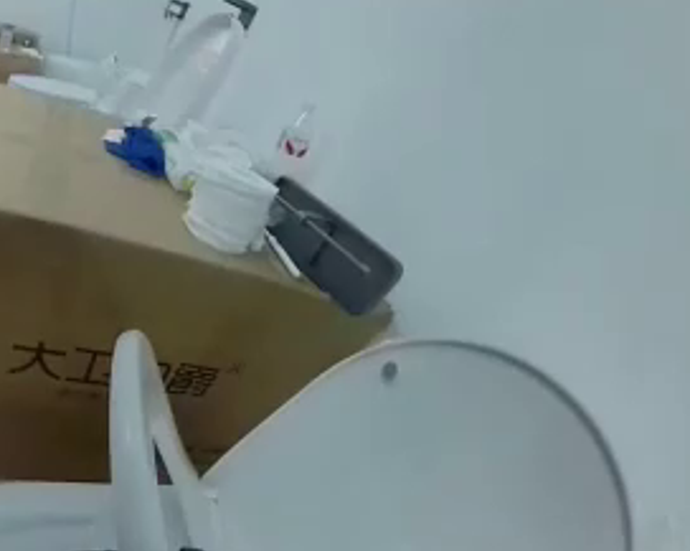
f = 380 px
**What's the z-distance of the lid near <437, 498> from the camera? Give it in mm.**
292 mm

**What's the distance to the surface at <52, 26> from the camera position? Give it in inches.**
95.6 in

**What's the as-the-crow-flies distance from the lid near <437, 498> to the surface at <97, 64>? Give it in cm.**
340.3 cm

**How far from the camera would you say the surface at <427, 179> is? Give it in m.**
0.774 m

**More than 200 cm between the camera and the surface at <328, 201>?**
no

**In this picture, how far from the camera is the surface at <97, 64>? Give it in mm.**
2482 mm

